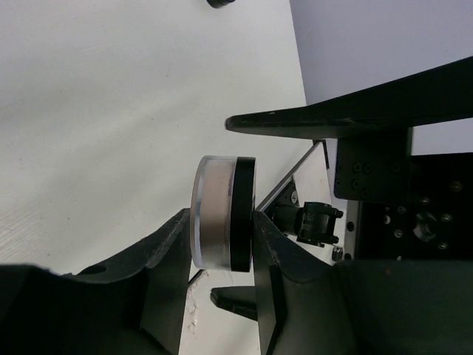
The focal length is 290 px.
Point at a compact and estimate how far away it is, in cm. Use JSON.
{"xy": [222, 213], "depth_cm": 12.8}
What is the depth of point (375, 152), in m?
0.157
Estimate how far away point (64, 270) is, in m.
0.302
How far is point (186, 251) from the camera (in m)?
0.125
